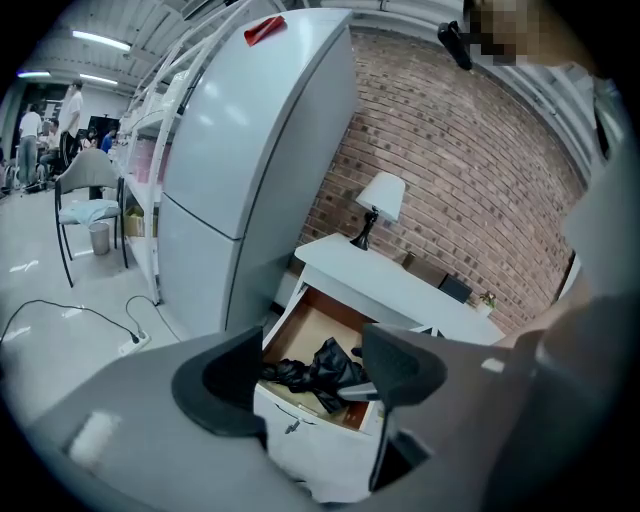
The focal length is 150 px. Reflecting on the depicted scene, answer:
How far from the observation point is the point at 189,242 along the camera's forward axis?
1.417 ft

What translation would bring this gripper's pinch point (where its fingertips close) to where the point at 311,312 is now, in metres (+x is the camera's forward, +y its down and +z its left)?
(0.384, 0.146, 0.027)

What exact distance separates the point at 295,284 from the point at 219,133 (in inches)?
35.43

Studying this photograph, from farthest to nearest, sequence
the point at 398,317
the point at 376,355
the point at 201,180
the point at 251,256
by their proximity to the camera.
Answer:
the point at 251,256 > the point at 201,180 > the point at 398,317 > the point at 376,355

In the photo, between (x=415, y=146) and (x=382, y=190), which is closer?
(x=382, y=190)

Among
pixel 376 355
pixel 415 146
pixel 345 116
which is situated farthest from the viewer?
pixel 415 146

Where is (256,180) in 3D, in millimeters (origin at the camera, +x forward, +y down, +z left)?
(339, -182, 150)

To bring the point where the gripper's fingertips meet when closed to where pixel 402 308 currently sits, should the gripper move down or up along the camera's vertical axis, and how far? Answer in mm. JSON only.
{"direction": "down", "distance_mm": 69}

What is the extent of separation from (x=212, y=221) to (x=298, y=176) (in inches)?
13.27

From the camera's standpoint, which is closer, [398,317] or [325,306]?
[398,317]

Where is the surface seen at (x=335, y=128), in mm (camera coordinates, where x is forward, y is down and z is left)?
(576, -578, -84)

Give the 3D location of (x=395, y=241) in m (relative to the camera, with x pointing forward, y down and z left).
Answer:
(0.809, -0.071, -0.449)

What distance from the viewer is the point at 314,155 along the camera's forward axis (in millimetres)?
550

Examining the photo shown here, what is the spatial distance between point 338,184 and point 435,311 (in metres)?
0.781

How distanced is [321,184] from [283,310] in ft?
3.006

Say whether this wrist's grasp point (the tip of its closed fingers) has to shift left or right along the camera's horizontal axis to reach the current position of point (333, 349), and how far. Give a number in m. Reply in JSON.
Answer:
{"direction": "right", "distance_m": 0.033}

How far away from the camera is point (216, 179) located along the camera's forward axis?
34.5cm

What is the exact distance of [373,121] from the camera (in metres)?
0.697

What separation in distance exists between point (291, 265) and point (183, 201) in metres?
0.723

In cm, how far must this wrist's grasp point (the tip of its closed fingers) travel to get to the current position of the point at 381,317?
30.5

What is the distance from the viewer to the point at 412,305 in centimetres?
34.7

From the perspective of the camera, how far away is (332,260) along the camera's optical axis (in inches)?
15.22

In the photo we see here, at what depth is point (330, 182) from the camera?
84.9 cm

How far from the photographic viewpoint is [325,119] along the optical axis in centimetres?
46.0

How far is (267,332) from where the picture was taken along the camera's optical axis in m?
0.928

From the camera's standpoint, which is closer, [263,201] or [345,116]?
[263,201]

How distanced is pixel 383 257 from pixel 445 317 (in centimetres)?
46.0
